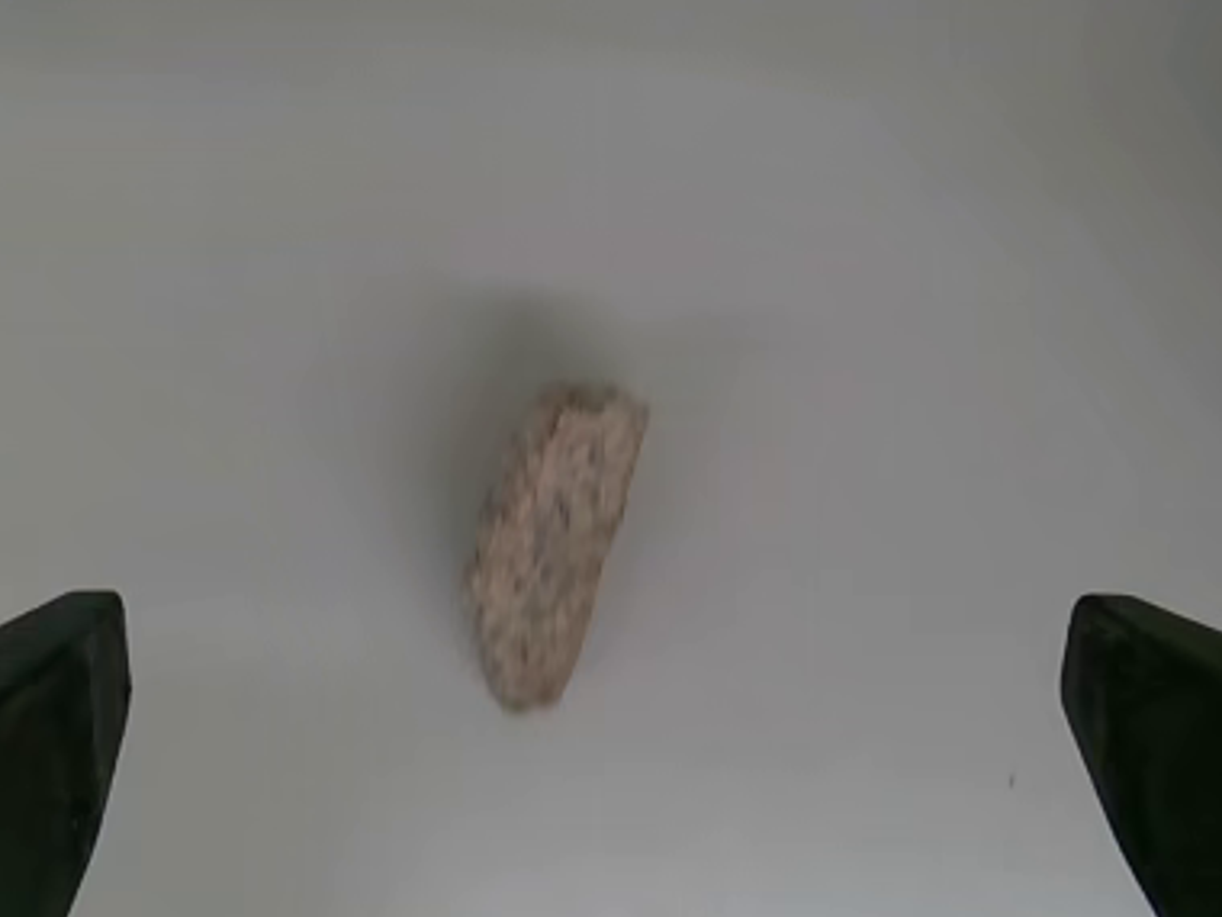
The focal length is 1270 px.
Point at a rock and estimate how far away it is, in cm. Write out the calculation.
Location: (561, 493)
Edges: (498, 695), (591, 388)
Size in the image = sqrt((591 - 498)^2 + (695 - 388)^2) = 321 px
Real size: about 6.3 cm
Distance from the camera = focal length * real size / size in the image = 1270 * 6.3 / 321 = 24.9 cm
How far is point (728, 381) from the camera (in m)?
0.270
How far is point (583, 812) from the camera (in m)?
0.273
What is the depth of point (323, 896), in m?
0.271
